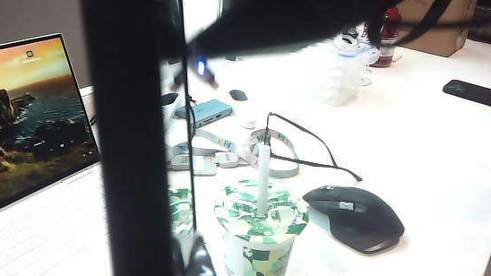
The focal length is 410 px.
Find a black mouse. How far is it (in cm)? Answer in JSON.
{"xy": [357, 217], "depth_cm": 48.5}
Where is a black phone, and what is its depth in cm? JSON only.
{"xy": [468, 91], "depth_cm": 91.5}
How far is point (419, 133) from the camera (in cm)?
74.7
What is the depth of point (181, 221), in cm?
48.7
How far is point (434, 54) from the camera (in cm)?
118.6
